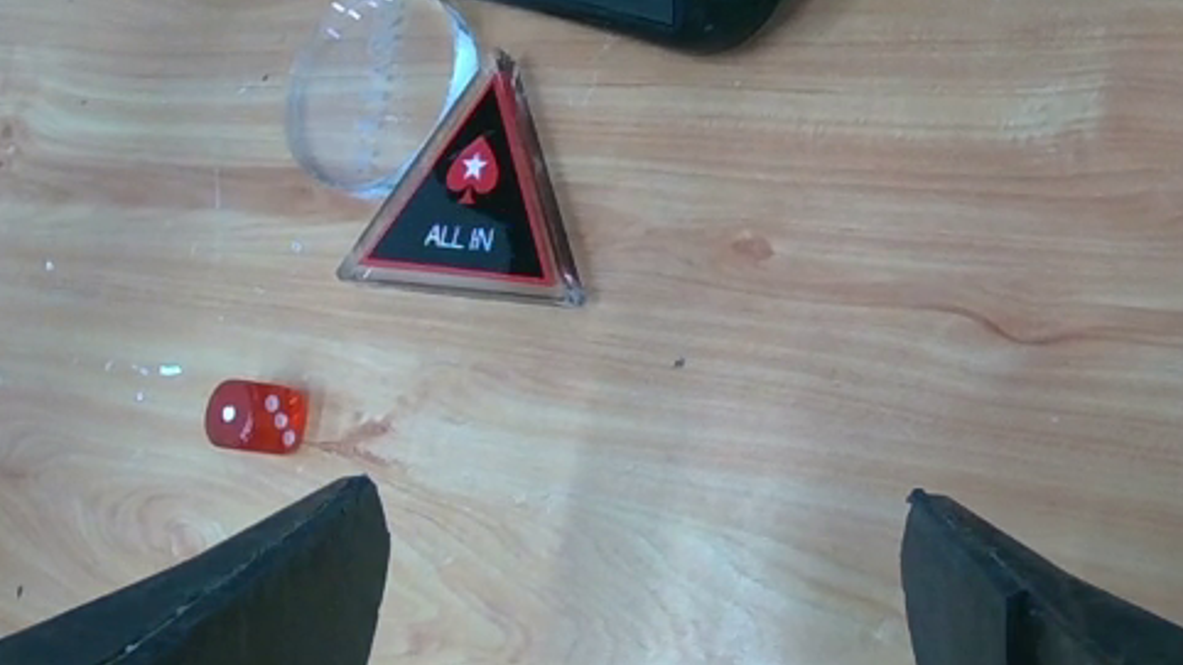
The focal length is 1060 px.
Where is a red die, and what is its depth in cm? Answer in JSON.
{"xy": [254, 415], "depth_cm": 26.0}
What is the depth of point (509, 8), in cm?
26.7
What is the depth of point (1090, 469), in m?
0.19
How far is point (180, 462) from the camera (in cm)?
29.0
